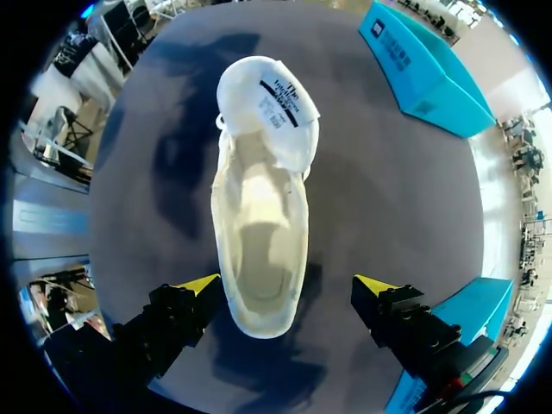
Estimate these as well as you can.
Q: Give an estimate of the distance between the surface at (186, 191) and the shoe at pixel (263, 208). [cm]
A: 11
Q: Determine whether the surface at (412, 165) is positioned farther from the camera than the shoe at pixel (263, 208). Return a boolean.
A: True
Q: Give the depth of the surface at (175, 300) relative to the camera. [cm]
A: 7
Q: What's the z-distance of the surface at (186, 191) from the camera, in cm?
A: 22
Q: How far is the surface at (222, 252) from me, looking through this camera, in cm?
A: 14
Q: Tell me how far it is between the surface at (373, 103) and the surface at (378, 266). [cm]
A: 29
